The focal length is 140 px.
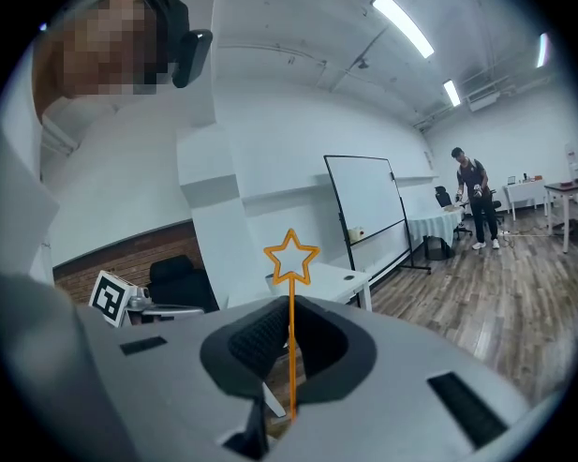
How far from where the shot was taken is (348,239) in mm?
1224

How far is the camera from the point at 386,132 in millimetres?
2053

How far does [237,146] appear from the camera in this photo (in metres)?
1.152

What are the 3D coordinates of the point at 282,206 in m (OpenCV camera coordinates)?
(-0.066, -0.243, 1.392)

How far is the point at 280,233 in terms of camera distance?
1.362 meters

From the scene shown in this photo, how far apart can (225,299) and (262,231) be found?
2.196 feet

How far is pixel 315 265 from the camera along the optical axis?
1.187 m

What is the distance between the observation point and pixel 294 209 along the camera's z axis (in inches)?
56.38

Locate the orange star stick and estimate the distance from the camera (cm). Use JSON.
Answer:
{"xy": [290, 301], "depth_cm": 10.3}

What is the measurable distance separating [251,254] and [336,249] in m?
0.961

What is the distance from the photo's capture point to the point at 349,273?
832 millimetres

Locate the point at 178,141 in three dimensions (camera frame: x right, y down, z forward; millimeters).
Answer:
(-850, -679, 815)

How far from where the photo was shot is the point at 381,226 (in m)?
1.429

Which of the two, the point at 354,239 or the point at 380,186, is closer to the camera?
the point at 354,239

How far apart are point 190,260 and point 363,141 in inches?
102.67

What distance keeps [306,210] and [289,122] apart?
1033 mm

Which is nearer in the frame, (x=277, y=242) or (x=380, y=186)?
(x=277, y=242)

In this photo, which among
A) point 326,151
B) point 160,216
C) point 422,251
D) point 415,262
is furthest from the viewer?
point 422,251
